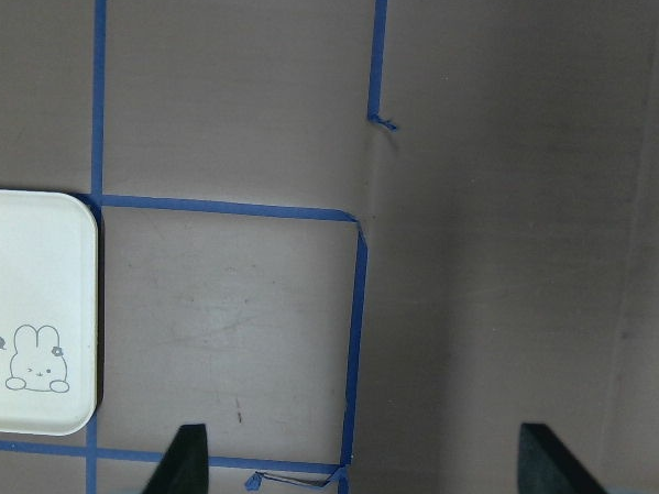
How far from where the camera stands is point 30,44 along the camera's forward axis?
1.442 feet

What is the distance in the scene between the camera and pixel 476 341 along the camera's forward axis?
464 millimetres

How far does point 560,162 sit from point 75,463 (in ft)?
1.720

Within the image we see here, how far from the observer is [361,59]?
1.439 ft

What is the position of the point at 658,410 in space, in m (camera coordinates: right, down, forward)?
(0.304, 0.152, 0.470)

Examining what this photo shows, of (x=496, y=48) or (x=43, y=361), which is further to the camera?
(x=43, y=361)

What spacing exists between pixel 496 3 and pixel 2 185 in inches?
18.04

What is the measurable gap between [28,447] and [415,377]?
371 millimetres

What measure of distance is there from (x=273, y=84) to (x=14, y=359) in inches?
13.57

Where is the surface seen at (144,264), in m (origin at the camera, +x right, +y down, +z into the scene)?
(-0.166, 0.016, 0.459)

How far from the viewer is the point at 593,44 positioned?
43.6 cm

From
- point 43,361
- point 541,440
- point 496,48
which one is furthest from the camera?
point 43,361

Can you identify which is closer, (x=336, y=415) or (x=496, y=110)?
(x=496, y=110)

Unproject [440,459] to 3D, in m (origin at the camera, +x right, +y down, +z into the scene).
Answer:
(0.104, 0.199, 0.476)

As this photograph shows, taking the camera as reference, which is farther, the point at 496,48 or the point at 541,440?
the point at 496,48

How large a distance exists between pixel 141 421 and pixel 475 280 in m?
0.335

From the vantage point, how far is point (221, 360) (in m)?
0.468

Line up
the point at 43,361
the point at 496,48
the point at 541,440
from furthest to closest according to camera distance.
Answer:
the point at 43,361 → the point at 496,48 → the point at 541,440

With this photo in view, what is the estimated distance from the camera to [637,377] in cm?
46.6

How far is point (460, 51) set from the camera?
0.437 meters

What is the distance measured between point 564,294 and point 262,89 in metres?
0.324

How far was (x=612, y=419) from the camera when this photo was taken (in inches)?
18.53

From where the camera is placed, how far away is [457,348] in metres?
0.464
